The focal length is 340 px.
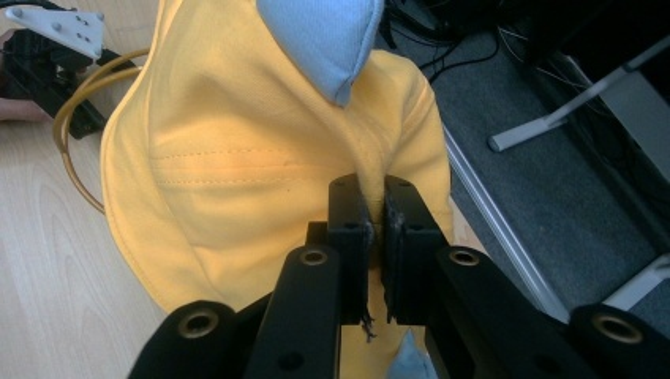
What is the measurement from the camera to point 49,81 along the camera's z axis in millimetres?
339

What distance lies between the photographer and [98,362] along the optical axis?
13.12 inches

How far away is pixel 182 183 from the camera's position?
0.135m

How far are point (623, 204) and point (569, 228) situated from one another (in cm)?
37.5

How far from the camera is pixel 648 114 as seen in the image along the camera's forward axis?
49.93 inches

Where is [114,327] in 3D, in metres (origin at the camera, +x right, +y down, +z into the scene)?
(-0.224, 0.141, 0.347)

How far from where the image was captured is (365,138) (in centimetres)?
10.2

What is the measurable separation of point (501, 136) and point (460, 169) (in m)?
0.258

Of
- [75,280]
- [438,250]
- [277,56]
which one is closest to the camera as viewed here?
[438,250]

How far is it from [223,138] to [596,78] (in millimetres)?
1932

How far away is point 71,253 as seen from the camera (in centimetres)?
36.1

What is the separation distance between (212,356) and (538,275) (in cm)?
144.1

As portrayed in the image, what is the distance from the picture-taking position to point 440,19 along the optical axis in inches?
60.69

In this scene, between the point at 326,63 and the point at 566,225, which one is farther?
the point at 566,225

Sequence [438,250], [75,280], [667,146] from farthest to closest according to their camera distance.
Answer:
[667,146], [75,280], [438,250]

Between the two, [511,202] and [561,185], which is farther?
[561,185]

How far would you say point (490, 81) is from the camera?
1.569 metres

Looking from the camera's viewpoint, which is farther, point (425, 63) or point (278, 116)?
point (425, 63)

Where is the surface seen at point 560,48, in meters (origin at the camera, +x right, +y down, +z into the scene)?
(0.904, -0.565, 1.364)

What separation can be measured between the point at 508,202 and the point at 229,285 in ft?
4.534

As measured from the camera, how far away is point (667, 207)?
152.3 cm

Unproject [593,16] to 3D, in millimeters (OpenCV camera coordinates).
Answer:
(903, -603, 1190)

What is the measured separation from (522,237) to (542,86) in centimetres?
84.0
